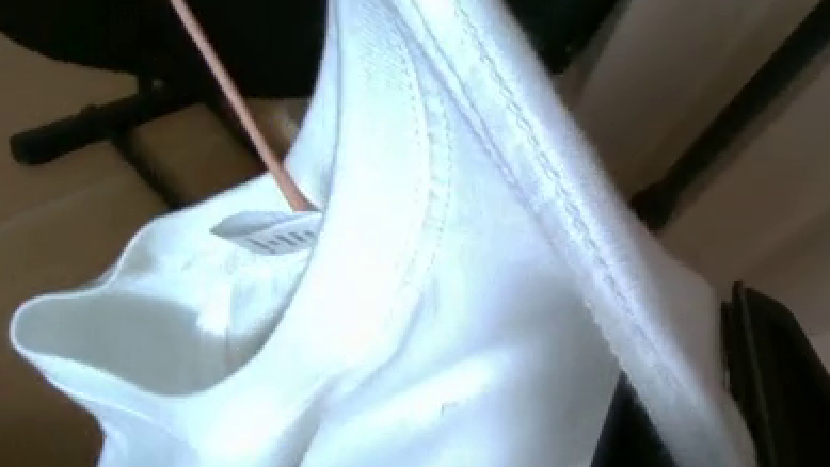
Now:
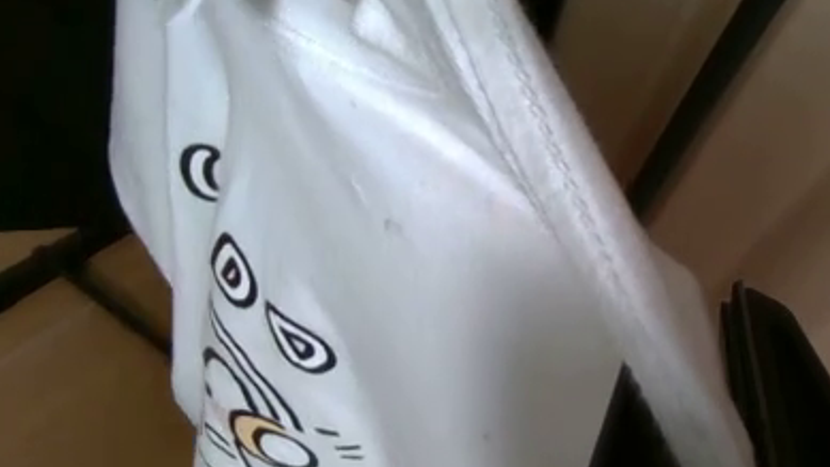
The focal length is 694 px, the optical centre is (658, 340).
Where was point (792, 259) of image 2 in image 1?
out of view
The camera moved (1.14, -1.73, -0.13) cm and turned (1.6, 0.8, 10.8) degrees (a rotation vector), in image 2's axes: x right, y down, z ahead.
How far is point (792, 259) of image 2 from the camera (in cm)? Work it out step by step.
Same point in image 1: out of view, so can't triangulate
Depth ≈ 78.6 cm
